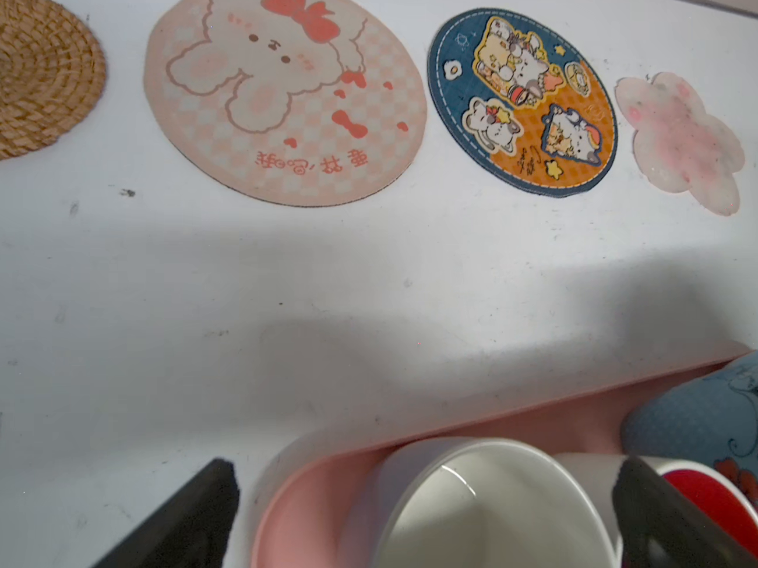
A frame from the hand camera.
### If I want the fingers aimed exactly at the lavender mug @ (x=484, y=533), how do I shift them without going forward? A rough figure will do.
3 cm to the right and 12 cm down.

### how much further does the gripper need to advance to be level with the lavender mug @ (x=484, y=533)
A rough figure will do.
About 5 cm, forward only.

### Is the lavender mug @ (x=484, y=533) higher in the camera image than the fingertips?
No.

